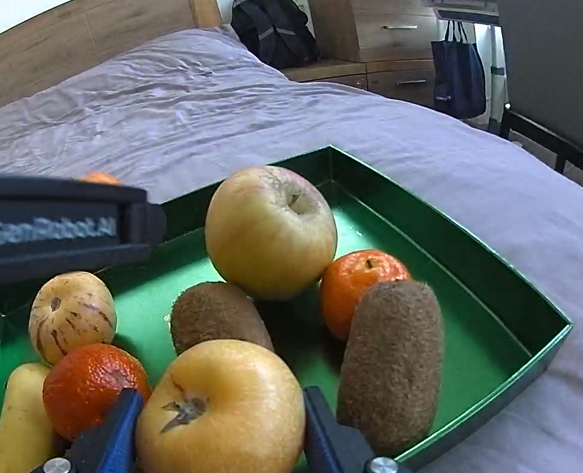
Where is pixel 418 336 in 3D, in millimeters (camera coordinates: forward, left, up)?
(116, -44, -32)

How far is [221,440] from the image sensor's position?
3.17 inches

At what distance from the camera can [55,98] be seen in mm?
1017

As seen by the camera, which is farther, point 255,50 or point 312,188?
point 255,50

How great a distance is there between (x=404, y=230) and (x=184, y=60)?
1.134 m

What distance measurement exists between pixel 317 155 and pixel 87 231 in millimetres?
239

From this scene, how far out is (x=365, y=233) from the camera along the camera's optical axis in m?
0.236

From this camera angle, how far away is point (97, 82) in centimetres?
103.1

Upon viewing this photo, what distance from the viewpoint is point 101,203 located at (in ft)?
0.221

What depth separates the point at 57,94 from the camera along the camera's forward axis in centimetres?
103.0

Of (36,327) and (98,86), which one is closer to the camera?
(36,327)

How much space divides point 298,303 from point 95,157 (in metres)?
0.438

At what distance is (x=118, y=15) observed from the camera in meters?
1.266

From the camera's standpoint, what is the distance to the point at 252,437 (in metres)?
0.083

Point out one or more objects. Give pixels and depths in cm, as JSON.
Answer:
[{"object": "yellow apple", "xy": [221, 420], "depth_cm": 8.5}]

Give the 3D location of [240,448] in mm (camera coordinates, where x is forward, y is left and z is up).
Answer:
(80, 11, -52)

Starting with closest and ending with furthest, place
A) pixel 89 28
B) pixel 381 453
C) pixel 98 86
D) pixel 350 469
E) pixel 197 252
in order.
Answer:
pixel 350 469 < pixel 381 453 < pixel 197 252 < pixel 98 86 < pixel 89 28

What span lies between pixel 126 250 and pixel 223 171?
0.891ft
